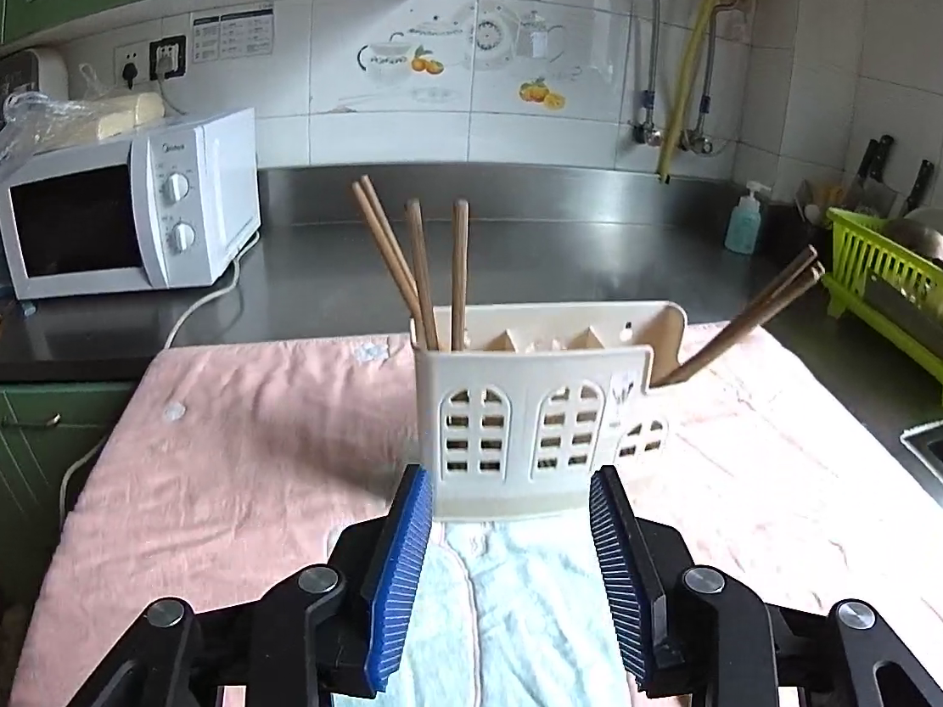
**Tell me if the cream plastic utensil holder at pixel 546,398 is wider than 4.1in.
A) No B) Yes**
B

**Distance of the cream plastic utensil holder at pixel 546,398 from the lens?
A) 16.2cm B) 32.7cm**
B

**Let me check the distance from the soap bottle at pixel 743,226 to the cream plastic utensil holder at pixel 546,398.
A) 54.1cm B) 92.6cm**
B

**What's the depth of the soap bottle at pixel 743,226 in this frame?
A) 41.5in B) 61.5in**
A

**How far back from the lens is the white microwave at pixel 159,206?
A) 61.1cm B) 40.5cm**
A

